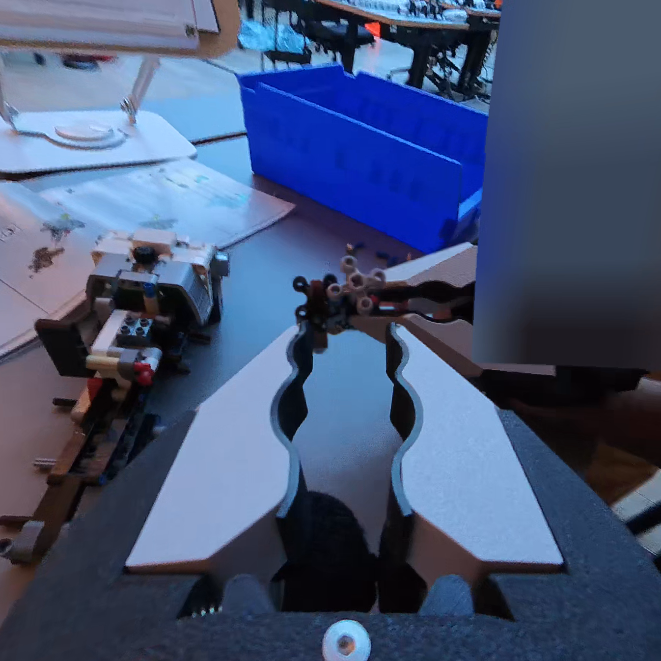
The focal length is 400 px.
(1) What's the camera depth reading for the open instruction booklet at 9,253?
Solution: From the look of it, the open instruction booklet at 9,253 is 33.4 centimetres from the camera.
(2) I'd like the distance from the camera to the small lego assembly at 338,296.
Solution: The small lego assembly at 338,296 is at a depth of 15.7 centimetres.
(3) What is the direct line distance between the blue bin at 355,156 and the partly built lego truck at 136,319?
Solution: The straight-line distance between the blue bin at 355,156 and the partly built lego truck at 136,319 is 29.5 centimetres.
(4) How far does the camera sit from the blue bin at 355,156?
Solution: The range from the camera to the blue bin at 355,156 is 43.8 centimetres.
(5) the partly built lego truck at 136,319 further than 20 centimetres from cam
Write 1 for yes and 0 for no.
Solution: 1
